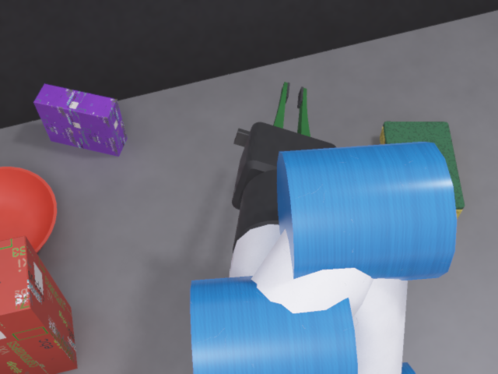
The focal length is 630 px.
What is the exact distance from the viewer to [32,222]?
678 mm

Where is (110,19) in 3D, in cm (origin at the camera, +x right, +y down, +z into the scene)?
(-18.8, -22.7, 85.9)

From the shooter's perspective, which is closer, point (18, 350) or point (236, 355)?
point (236, 355)

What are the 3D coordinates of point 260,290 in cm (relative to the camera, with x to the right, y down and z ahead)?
(0.6, 5.6, 34.3)

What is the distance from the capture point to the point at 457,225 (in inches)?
26.81

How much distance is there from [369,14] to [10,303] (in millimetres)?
747

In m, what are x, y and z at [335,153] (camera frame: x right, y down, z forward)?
(0.047, -0.018, 0.343)

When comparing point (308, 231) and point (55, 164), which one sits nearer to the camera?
point (308, 231)

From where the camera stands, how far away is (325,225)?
0.320 metres

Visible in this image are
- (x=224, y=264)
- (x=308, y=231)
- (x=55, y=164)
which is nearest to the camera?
(x=308, y=231)

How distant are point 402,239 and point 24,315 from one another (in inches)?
11.79

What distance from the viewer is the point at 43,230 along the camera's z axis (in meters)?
0.665

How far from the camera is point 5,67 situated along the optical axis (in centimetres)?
87.0

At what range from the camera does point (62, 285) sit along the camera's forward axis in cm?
64.4

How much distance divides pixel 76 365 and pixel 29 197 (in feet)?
0.641

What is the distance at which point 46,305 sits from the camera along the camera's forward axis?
52.3 centimetres

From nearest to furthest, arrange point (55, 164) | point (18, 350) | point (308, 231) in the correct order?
1. point (308, 231)
2. point (18, 350)
3. point (55, 164)

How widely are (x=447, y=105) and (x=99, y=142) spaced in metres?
0.418

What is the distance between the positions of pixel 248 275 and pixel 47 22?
0.596 meters

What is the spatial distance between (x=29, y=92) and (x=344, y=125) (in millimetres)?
470

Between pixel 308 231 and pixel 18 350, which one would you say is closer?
pixel 308 231

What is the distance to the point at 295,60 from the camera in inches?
31.87

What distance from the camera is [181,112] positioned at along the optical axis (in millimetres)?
764
